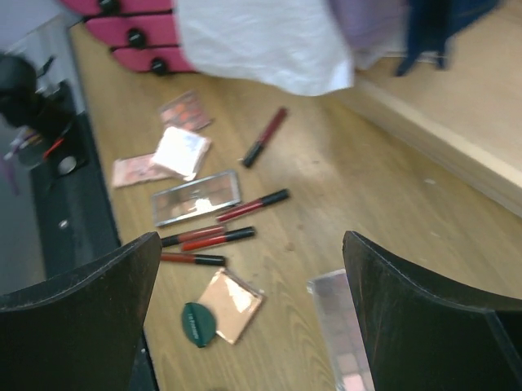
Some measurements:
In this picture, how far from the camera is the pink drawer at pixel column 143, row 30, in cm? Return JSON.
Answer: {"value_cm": 44.8}
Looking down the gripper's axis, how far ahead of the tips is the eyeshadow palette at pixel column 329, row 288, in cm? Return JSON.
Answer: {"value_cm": 7.6}
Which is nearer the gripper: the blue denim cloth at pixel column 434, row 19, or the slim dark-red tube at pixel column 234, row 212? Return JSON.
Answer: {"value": "blue denim cloth"}
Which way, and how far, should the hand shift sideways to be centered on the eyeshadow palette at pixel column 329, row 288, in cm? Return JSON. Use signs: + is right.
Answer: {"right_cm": 8.3}
